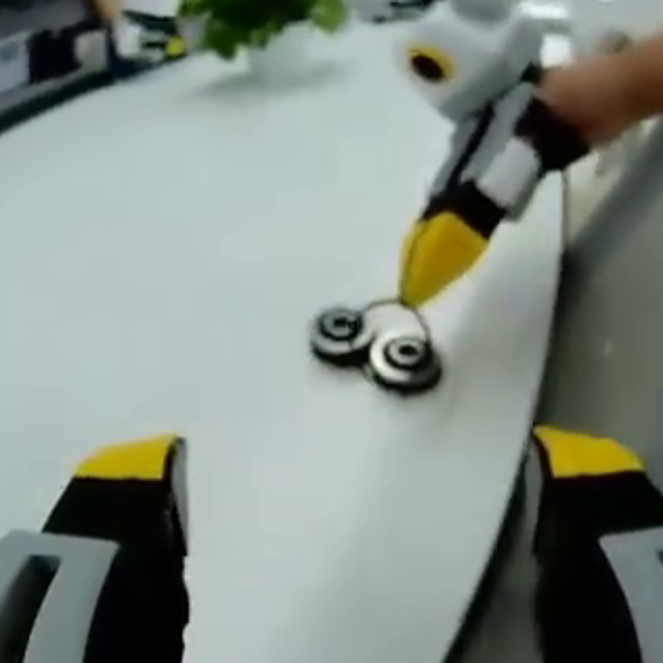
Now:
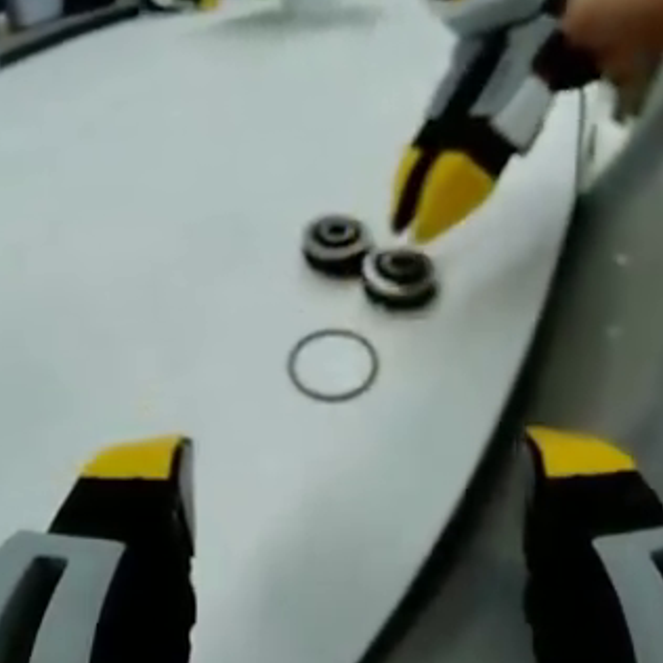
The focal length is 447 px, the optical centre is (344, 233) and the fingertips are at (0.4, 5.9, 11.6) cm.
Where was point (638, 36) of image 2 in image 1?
[622, 111]
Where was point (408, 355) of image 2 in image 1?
[423, 435]
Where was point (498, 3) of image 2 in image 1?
[483, 79]
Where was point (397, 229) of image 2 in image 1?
[402, 301]
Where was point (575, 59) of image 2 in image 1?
[562, 132]
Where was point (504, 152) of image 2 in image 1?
[494, 214]
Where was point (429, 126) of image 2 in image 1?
[431, 205]
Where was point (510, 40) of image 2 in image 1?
[496, 111]
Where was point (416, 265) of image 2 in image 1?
[422, 352]
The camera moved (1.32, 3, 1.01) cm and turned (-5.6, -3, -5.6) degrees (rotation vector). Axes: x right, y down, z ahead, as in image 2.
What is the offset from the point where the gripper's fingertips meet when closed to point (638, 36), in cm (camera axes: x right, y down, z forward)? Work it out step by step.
Same point in image 1: (622, 111)
Lens distortion: too large to triangulate
Depth ≈ 20.4 cm
Right of the camera ≈ 17.4 cm
Down from the camera ≈ -11.7 cm
From the fingertips = (right, down, depth) - fingertips = (17.4, -11.7, 20.4) - (0.4, 5.9, 11.6) = (17.0, -17.6, 8.8) cm
Between the fingers? no
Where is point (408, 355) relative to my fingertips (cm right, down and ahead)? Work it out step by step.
Same point in image 1: (423, 435)
Lens distortion: too large to triangulate
Depth ≈ 22.5 cm
Right of the camera ≈ 3.3 cm
Down from the camera ≈ 6.3 cm
From the fingertips = (right, down, depth) - fingertips = (3.3, 6.3, 22.5) - (0.4, 5.9, 11.6) = (2.9, 0.4, 10.9) cm
Between the fingers? no
